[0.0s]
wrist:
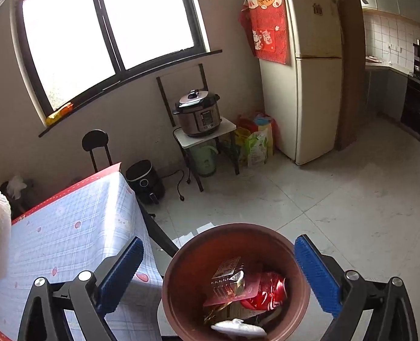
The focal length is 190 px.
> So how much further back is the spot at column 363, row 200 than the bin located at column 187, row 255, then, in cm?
66.1
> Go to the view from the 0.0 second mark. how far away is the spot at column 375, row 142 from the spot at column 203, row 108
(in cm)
181.4
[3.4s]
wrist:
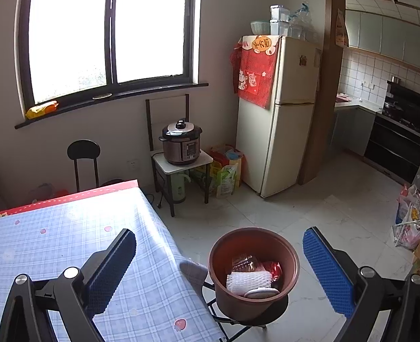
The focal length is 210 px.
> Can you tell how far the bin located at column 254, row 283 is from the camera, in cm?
48.6
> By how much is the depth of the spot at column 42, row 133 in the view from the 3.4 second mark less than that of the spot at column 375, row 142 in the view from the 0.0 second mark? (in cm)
29.6
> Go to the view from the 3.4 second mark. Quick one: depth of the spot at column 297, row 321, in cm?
87.0
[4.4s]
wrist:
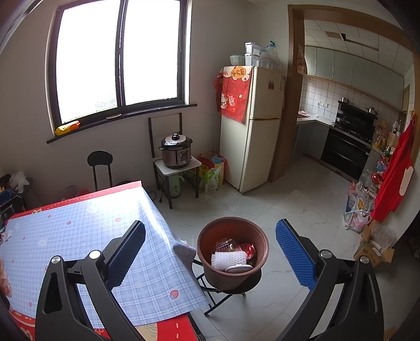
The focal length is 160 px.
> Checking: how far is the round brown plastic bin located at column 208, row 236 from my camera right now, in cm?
58.5
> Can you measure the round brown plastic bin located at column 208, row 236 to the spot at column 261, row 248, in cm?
21.1
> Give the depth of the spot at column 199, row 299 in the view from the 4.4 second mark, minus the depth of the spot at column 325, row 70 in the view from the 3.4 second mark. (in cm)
-108.9
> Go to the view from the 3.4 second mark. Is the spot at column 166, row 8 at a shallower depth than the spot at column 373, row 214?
Yes.
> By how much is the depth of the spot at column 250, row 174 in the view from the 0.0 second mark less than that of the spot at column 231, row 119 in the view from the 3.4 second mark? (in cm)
49.5
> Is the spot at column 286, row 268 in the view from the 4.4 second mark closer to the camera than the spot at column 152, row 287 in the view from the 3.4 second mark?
No.
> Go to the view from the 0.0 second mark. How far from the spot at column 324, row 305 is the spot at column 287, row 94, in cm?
133.1
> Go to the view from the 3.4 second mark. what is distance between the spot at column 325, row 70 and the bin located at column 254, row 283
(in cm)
170.3
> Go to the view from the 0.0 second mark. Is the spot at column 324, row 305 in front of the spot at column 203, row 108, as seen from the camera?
Yes.
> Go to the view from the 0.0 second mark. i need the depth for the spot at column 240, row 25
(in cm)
115.5
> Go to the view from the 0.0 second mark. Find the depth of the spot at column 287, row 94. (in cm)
114.6
